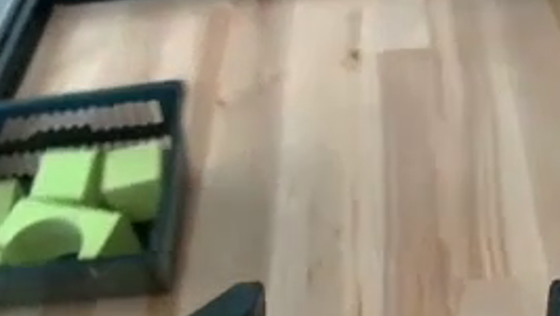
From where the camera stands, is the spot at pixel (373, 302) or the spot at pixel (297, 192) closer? spot at pixel (373, 302)
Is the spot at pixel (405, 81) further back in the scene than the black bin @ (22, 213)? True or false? true
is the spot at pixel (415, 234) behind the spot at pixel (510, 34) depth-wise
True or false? false
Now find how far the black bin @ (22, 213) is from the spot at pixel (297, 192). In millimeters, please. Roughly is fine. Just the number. 140
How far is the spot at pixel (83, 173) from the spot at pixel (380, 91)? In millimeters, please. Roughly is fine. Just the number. 175
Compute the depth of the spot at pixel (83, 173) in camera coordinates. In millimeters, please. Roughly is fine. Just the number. 367
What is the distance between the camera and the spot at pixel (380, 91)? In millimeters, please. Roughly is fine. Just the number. 410
